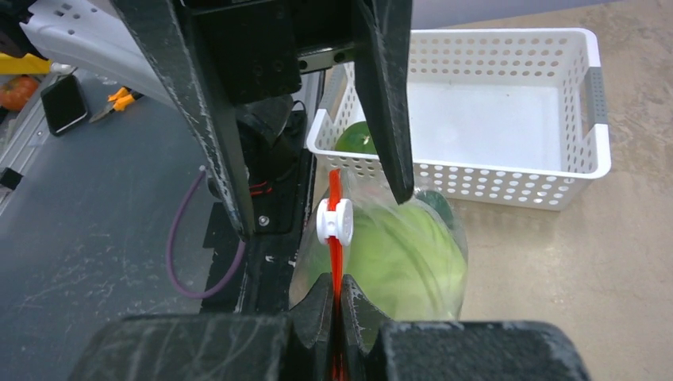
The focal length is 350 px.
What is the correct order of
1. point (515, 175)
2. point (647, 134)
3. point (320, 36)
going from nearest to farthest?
point (320, 36)
point (515, 175)
point (647, 134)

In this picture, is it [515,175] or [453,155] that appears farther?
[453,155]

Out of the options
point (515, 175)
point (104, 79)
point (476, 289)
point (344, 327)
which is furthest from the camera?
point (104, 79)

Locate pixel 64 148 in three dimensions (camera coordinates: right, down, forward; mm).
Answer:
(-489, -81, 599)

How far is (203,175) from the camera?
0.501 meters

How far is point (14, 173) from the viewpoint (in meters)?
0.574

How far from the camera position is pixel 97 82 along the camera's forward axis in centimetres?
68.1

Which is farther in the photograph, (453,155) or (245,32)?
(453,155)

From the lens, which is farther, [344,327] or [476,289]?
[476,289]

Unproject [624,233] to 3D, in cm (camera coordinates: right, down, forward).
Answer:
(29.2, 4.0, 35.3)

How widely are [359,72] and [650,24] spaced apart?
1.897 feet

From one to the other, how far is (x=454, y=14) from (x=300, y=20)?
514 millimetres

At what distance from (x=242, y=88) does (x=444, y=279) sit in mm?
154

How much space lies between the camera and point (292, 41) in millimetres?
154

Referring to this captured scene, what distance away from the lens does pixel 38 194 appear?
553mm

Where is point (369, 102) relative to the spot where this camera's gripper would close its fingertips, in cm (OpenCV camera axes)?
(1.4, -7.5, 0.1)

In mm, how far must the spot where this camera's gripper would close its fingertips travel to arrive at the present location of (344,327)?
61

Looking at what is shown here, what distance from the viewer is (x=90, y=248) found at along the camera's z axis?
475 millimetres

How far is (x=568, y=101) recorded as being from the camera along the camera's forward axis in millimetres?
409

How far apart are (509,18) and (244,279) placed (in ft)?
1.853

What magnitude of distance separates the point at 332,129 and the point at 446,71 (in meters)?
0.189

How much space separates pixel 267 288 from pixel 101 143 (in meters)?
0.426

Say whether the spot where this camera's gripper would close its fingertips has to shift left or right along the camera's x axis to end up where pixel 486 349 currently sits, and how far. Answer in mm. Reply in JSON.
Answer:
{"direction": "right", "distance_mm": 16}

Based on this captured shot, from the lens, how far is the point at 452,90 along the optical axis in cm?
49.3

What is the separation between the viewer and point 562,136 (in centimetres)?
41.2

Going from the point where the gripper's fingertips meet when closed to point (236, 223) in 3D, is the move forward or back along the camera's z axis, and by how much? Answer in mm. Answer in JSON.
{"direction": "back", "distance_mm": 22}

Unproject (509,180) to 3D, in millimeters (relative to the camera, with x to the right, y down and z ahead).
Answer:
(166, -14, 341)
